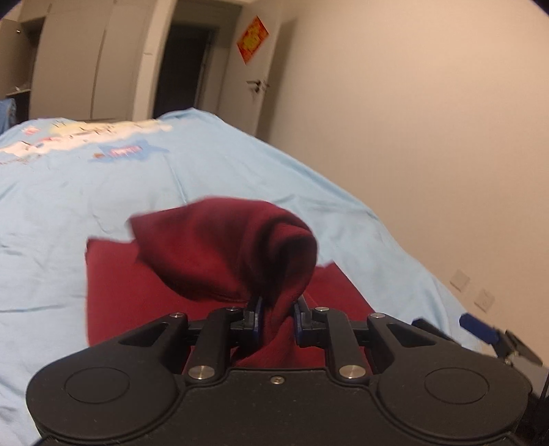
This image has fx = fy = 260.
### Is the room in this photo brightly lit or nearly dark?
The room is fairly bright, with soft, even light.

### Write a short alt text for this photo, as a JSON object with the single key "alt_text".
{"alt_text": "A black gripper in front of a crumpled dark red cloth lying on a light blue patterned sheet in a room with pale walls."}

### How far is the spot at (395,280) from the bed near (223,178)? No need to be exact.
~0.4 m.

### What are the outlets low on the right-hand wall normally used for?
They are normally used for plugging in electrical devices.

